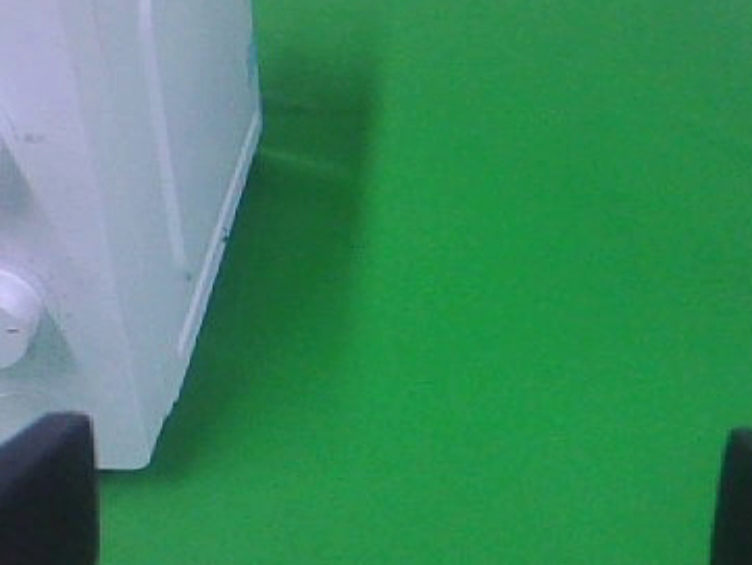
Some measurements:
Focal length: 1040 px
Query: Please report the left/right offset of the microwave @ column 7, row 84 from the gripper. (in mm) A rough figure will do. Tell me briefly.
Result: 125 millimetres left, approximately.
